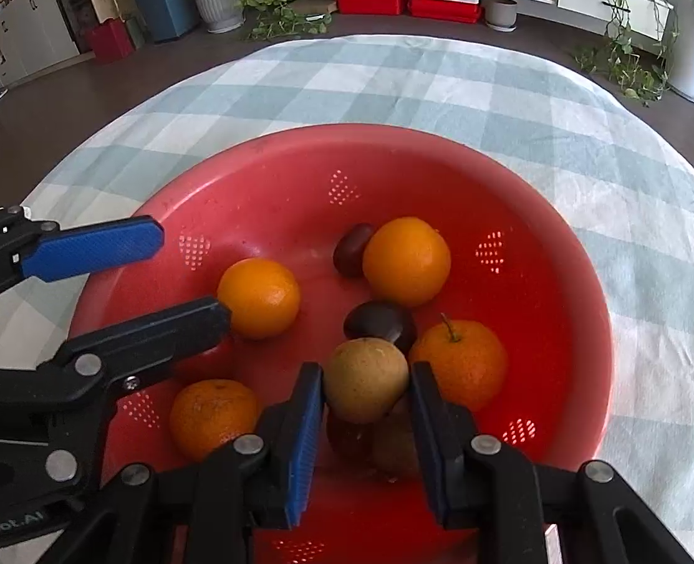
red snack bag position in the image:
Not found
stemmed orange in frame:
Yes
